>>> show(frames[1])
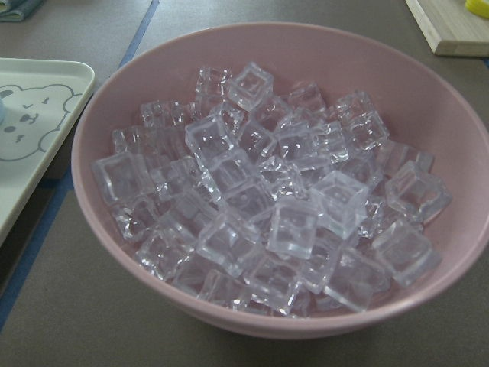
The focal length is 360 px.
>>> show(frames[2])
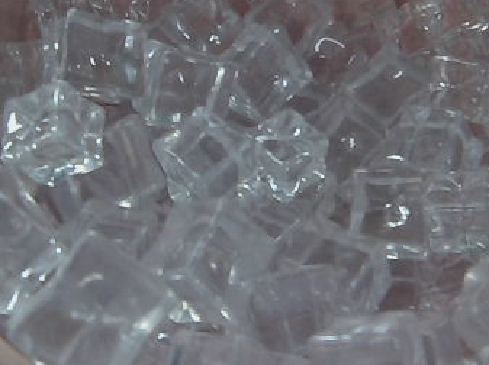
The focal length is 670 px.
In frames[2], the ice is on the left.
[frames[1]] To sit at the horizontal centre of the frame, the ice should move left.
